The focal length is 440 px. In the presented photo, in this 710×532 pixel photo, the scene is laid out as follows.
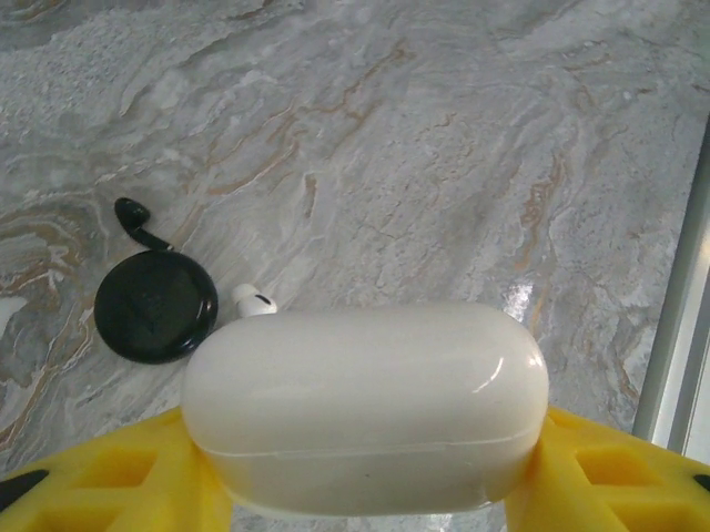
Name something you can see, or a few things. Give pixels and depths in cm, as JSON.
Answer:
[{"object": "charging case", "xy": [366, 405], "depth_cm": 6.3}]

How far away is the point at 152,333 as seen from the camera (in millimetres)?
176

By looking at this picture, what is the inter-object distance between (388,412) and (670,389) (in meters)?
0.227

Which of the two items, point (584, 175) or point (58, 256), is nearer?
point (58, 256)

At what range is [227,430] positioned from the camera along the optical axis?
0.065m

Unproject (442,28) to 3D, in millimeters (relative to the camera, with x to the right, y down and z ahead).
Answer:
(53, -141, 257)

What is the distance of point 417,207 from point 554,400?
118mm

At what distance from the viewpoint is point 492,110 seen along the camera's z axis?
0.248 metres

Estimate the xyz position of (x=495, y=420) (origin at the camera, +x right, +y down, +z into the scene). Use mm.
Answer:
(21, 23, 64)

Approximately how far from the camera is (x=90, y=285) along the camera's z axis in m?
0.197

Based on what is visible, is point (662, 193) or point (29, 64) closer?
point (29, 64)

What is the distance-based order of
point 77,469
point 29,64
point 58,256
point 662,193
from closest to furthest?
point 77,469 → point 58,256 → point 29,64 → point 662,193

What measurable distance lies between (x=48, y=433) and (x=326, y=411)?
177 mm

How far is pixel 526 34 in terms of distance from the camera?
0.264m

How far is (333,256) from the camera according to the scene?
214mm

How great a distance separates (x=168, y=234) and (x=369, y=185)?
0.102 metres

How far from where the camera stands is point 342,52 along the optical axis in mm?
244

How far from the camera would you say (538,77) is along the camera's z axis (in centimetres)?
25.7
